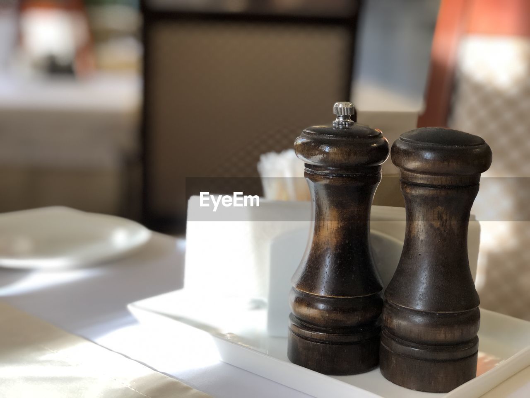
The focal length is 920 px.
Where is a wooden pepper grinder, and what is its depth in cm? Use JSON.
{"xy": [338, 251], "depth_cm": 55.3}
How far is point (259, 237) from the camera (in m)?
0.64
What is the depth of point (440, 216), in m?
0.52
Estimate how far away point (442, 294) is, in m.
0.52
